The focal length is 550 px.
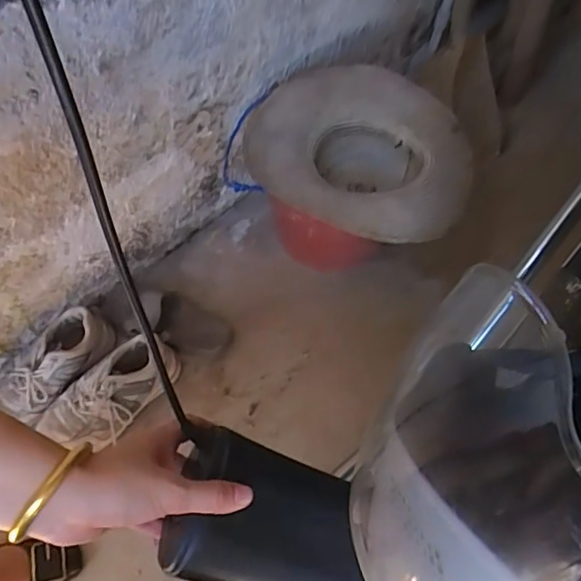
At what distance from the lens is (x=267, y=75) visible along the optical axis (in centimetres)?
102.2

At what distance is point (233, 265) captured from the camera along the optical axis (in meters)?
1.13

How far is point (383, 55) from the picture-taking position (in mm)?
1358

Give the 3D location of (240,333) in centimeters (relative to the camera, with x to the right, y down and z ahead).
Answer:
(-9.9, 8.6, 109.5)

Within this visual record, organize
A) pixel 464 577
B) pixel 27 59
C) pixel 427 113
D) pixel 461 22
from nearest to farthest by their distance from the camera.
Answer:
pixel 464 577 < pixel 27 59 < pixel 427 113 < pixel 461 22

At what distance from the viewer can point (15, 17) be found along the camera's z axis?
60.0cm

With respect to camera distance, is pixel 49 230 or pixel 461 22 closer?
pixel 49 230

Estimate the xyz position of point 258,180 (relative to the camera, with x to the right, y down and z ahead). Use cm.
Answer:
(-5.3, -17.8, 89.5)

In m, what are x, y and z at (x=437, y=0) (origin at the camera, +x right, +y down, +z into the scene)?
(0.378, -0.746, 1.432)

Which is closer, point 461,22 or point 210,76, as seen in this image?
point 210,76

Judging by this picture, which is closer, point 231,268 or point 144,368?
point 144,368

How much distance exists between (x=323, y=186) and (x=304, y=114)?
0.668 ft

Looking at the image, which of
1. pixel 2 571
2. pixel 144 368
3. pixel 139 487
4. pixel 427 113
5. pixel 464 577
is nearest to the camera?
pixel 464 577

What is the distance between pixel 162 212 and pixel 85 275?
18.3 centimetres

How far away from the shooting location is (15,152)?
70.2 centimetres

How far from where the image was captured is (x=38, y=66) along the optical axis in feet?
2.11

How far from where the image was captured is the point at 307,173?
922 millimetres

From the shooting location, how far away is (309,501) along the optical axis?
1.321ft

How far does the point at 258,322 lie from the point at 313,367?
166 mm

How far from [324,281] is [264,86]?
0.39 metres

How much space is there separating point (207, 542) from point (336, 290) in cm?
77.8

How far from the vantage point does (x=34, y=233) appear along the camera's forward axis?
0.81 meters

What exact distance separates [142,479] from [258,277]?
2.673 ft
